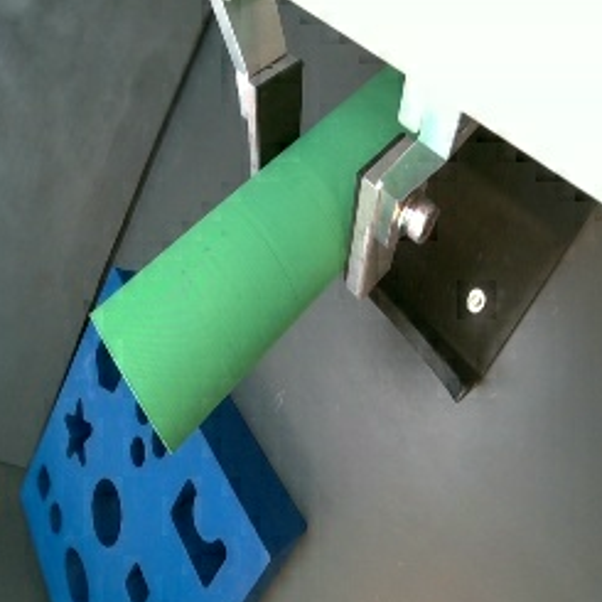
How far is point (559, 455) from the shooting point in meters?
0.210

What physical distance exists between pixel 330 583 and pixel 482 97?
0.269m

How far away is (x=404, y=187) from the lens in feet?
0.365

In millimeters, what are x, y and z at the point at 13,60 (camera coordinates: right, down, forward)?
(-260, -163, 339)

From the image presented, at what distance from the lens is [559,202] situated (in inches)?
7.93

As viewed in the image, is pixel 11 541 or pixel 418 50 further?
pixel 11 541

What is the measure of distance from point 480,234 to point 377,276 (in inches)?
4.68

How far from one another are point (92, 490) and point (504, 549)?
1.061 ft

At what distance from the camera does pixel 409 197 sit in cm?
11.1

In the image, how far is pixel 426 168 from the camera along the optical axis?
11.4 cm

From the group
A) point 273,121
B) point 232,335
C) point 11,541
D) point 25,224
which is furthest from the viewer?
point 11,541

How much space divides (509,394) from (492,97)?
0.190 m

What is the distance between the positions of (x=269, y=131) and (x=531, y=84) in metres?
0.100

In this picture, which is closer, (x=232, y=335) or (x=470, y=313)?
(x=232, y=335)

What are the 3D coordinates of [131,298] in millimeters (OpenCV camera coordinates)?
(-51, -1, 113)

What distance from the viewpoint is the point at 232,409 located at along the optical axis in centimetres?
31.5

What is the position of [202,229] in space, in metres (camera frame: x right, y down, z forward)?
(-0.033, -0.018, 0.127)

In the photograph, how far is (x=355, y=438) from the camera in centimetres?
26.8

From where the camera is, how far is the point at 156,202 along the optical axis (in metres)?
0.388

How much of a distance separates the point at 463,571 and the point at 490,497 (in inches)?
1.49

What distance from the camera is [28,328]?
0.420 metres

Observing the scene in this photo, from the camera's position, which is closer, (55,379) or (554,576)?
(554,576)

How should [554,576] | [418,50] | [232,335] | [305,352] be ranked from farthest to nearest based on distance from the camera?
1. [305,352]
2. [554,576]
3. [232,335]
4. [418,50]
